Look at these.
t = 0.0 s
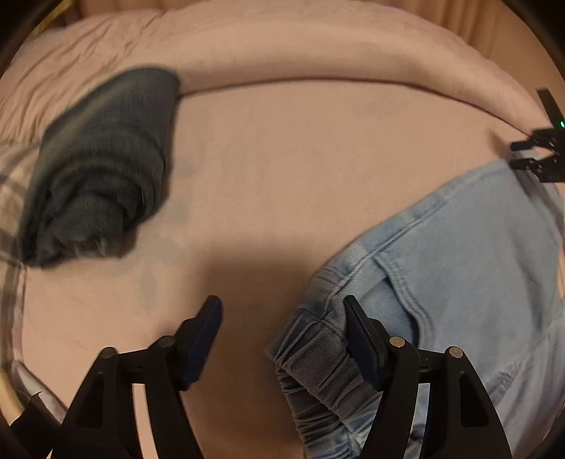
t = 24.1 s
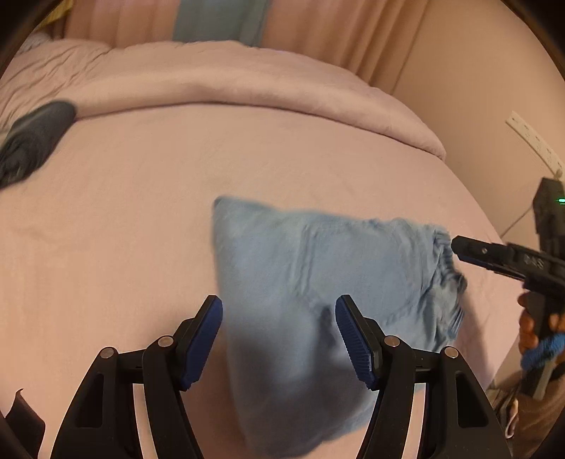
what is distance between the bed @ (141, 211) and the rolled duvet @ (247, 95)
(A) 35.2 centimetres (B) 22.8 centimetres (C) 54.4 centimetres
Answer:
A
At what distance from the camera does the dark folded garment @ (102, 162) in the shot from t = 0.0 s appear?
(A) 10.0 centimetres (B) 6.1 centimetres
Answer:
A
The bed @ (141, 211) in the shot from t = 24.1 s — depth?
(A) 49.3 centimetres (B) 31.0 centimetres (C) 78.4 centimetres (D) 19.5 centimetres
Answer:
D
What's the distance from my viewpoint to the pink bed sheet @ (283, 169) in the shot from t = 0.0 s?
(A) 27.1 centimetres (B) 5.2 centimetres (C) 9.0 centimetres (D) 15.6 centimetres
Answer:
D
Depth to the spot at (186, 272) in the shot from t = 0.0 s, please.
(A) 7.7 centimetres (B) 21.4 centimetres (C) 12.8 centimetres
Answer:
C
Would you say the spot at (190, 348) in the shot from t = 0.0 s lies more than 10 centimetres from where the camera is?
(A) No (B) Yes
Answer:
A
